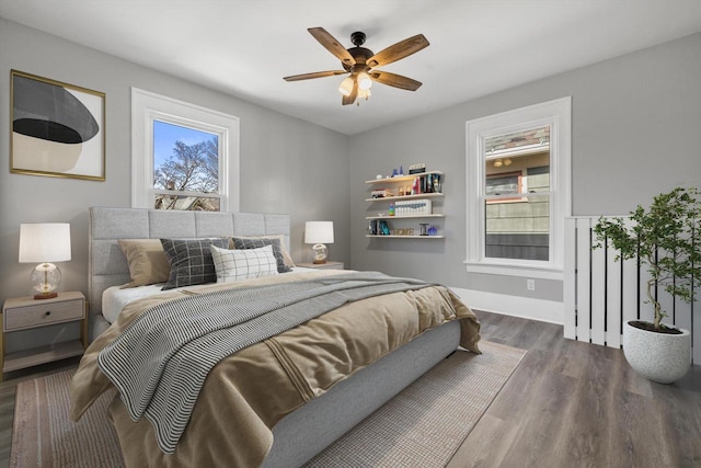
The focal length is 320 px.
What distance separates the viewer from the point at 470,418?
1783mm

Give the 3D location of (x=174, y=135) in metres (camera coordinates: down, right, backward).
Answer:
(-1.05, -1.88, -3.44)

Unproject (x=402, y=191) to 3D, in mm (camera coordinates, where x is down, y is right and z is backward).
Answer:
(-619, 754, -4664)

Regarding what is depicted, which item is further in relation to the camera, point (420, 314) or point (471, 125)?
point (471, 125)

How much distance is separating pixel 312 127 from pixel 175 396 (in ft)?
14.1

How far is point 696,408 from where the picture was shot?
188 cm

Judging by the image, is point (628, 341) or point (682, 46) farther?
point (682, 46)

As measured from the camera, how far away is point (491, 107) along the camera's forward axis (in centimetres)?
390

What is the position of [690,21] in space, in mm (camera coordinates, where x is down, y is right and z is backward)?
(-1690, 2704, -2559)

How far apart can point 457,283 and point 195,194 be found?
11.1ft

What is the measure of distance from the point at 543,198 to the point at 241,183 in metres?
3.57

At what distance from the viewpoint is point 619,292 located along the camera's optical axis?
9.17 ft

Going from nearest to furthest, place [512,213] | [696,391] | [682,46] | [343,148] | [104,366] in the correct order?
[104,366] → [696,391] → [682,46] → [512,213] → [343,148]

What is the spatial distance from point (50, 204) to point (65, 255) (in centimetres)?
59

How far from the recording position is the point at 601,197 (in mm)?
3170

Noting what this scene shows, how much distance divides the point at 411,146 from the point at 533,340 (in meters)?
2.91

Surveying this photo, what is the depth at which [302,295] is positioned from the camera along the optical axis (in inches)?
70.3

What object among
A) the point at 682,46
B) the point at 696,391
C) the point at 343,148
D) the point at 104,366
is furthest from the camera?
the point at 343,148

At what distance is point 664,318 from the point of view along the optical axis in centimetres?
271

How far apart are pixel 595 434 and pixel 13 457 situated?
2798mm

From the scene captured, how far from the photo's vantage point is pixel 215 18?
2.48 meters

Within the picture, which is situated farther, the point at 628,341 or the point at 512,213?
the point at 512,213

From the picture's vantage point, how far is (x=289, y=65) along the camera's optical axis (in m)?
3.18
